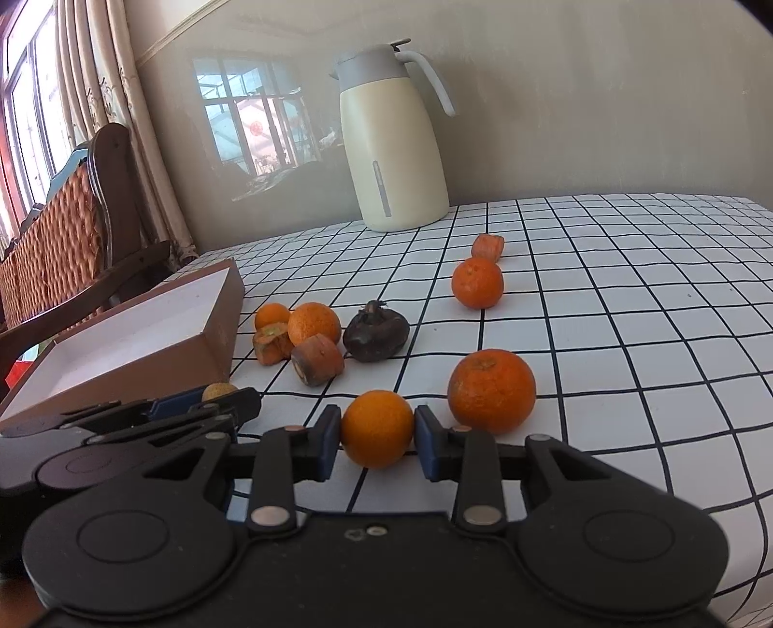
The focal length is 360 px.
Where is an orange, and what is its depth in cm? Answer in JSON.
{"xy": [378, 429], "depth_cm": 12.4}
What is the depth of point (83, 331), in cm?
38.7
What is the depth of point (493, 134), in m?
0.492
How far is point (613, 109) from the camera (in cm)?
39.8
